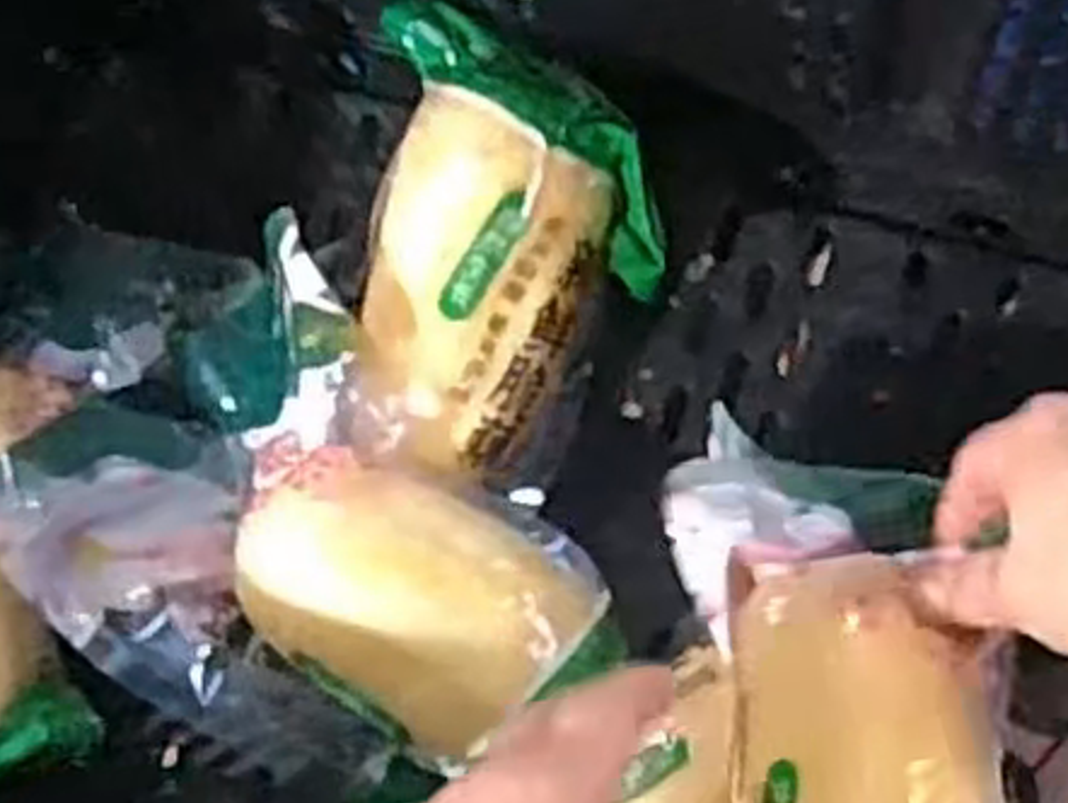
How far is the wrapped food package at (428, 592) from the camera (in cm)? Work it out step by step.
Opposite edges: (267, 483), (552, 694)
True span: about 12.8 cm
Apparent span = sqrt((552 - 267)^2 + (694 - 483)^2) = 355 px
Focal length: about 1640 px
Distance from the camera = focal length * true span / apparent span = 1640 * 12.8 / 355 = 59.1 cm
